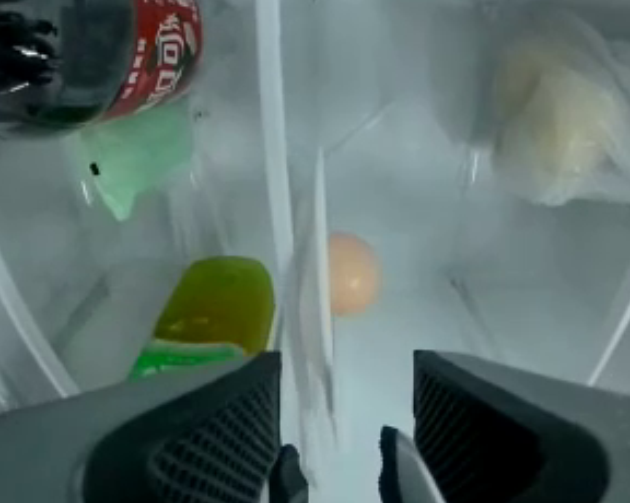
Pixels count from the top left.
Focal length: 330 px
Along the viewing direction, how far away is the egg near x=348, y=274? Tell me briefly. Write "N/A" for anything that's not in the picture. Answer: The camera is 165 mm from the egg near x=348, y=274.
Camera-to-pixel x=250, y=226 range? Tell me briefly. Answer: Its depth is about 432 mm.
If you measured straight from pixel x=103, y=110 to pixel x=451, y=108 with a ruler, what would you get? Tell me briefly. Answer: roughly 362 mm
